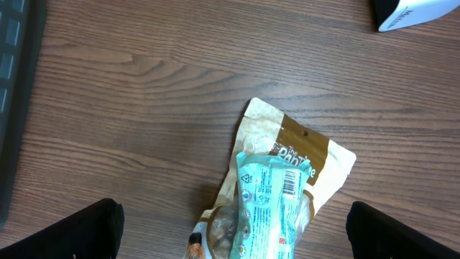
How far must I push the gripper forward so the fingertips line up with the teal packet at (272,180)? 125 mm
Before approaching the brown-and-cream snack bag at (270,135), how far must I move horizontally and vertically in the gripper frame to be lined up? 45 mm right; 48 mm down
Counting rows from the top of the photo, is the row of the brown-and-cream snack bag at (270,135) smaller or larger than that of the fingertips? Smaller
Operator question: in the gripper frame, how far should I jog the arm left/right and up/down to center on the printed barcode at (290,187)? 62 mm right; 87 mm down
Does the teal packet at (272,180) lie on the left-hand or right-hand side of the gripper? Right
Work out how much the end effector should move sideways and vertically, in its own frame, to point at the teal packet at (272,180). 43 mm right; 82 mm down
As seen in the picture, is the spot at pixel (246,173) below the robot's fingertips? No
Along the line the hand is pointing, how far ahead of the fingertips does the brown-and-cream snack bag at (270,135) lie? 162 mm
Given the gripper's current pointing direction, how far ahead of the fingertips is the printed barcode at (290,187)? 120 mm
